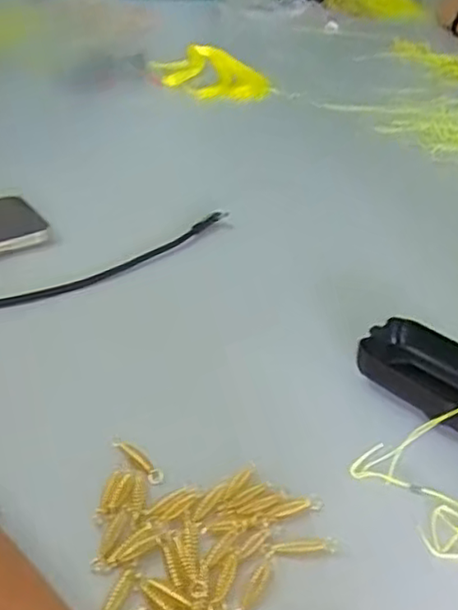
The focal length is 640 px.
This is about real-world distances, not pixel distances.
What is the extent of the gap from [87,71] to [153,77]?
8.3 centimetres

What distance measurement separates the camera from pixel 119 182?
85.3 centimetres

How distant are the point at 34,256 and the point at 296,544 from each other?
287 millimetres

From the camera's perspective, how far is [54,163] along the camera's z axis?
74.7 centimetres

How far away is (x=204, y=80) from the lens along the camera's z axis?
79.9 centimetres

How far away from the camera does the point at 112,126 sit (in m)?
0.754

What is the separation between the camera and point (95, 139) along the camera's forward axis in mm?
760

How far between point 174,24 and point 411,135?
51.4 centimetres

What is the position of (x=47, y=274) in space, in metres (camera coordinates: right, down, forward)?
(-0.138, -0.023, 0.483)

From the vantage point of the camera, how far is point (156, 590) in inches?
10.12

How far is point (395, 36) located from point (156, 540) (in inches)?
36.01

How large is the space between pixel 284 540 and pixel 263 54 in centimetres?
112.6

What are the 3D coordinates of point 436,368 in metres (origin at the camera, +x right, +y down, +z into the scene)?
(0.121, 0.037, 0.379)

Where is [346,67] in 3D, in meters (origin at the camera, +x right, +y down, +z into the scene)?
(0.178, -0.361, 0.978)

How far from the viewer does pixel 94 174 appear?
817mm

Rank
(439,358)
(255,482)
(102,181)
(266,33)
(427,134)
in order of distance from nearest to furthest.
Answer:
(255,482), (439,358), (427,134), (102,181), (266,33)

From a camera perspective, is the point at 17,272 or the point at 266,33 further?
the point at 266,33

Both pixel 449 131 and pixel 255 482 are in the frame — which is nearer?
pixel 255 482

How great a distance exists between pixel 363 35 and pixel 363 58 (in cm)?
4.0

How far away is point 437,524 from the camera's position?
11.88 inches

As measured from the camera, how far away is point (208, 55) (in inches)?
31.13

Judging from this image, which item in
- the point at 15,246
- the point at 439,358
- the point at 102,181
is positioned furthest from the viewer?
the point at 102,181

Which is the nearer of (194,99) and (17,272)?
(17,272)
